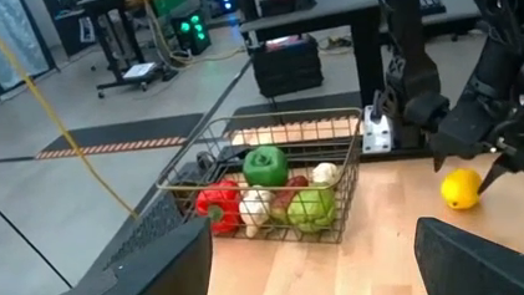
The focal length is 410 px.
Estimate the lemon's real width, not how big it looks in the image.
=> 4.8 cm
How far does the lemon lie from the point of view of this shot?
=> 57.2 cm
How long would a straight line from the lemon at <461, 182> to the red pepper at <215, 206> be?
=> 36.7 cm
